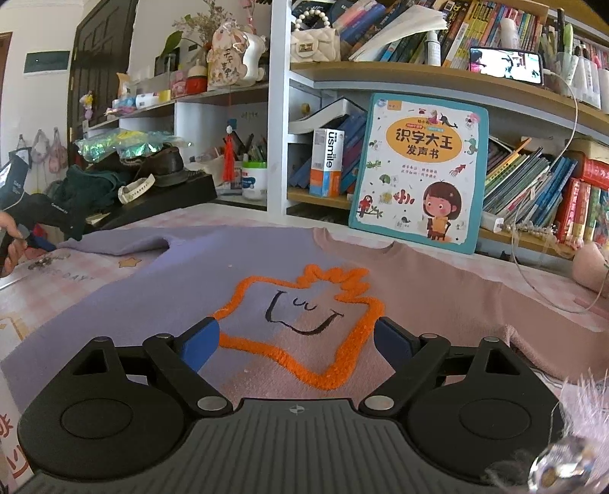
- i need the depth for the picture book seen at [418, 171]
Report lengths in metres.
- 0.466 m
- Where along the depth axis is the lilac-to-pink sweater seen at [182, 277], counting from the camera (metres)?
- 0.300 m
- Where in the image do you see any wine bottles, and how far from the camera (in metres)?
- I'd need a view that shows the wine bottles, and this one doesn't.
